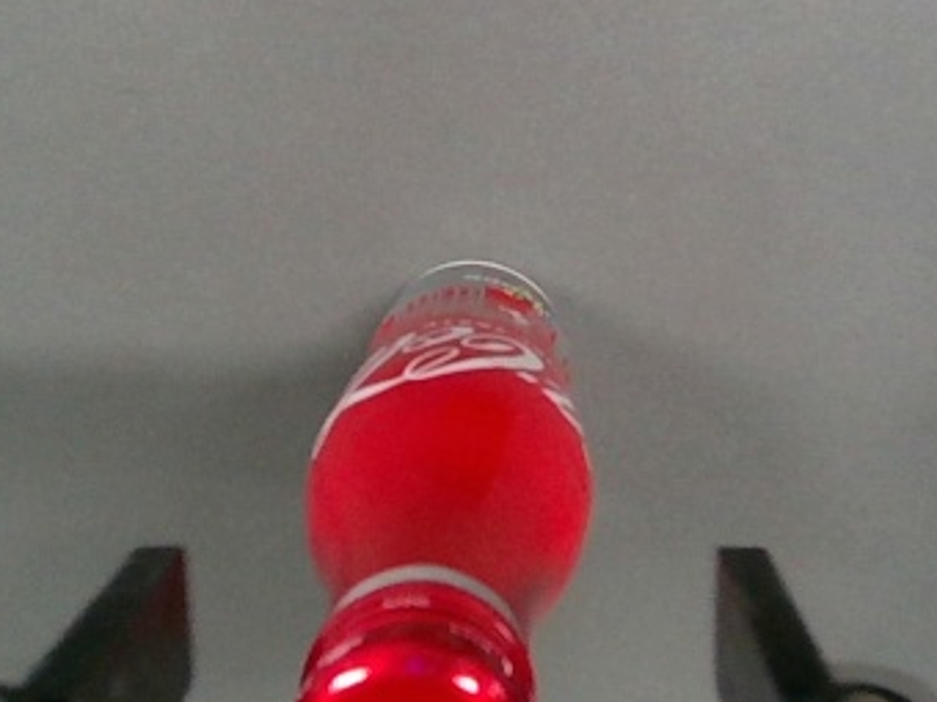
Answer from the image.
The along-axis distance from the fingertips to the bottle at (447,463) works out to 0.019 m.
